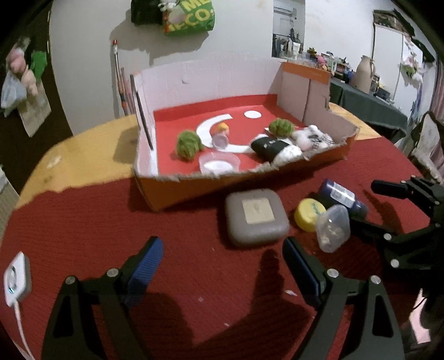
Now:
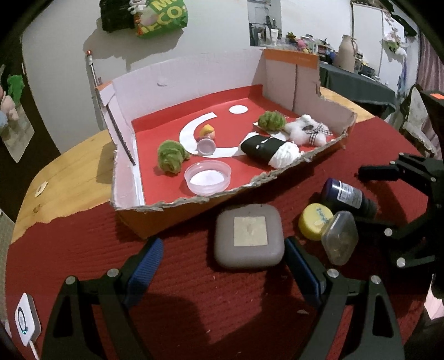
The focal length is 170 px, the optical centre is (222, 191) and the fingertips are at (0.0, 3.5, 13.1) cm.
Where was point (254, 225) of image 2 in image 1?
[260, 205]
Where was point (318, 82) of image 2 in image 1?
[328, 97]
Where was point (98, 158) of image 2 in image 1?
[117, 141]
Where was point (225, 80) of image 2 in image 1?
[243, 86]
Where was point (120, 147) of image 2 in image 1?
[143, 130]
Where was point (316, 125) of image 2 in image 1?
[321, 135]
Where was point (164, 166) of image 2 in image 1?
[181, 152]
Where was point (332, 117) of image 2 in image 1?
[336, 129]
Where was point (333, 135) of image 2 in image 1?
[334, 144]
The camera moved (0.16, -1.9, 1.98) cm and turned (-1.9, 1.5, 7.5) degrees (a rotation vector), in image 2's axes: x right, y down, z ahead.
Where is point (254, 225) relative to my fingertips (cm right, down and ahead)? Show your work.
Same point in image 1: (260, 205)
Lens distortion: small
With the camera's turn undone = (260, 205) rotated by (1.9, -1.5, -7.5) degrees = (256, 195)
Shift in y = 195 − 225 = -30 px
Pixels from centre = 195 − 191 = 4 px
Depth = (focal length × move down − pixels from centre × move ahead) ÷ shift = (170 × (-1.9) − 4 × 1.98) ÷ (-30) = (-323 − 7.92) ÷ (-30) = -330.92 ÷ (-30) = 11.0 cm
Right of the camera = (x − centre x) × depth ÷ focal length = (254 − 222) × 11.0 ÷ 170 = 2.1 cm
Down from the camera = (y − centre y) × depth ÷ focal length = (225 − 191) × 11.0 ÷ 170 = 2.2 cm
From the fingertips = (right, down, depth) − fingertips = (2.1, 2.2, 11.0) − (0.0, 3.5, 13.1) = (2.1, -1.3, -2.1) cm
Between the fingers? maybe
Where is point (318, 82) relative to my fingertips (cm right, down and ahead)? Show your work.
Same point in image 1: (328, 97)
Lens distortion: too large to triangulate
Depth by eye ≈ 18.3 cm
Right of the camera ≈ 14.2 cm
Down from the camera ≈ -16.2 cm
From the fingertips = (right, down, depth) − fingertips = (14.2, -16.2, 18.3) − (0.0, 3.5, 13.1) = (14.2, -19.7, 5.2) cm
Between the fingers? no
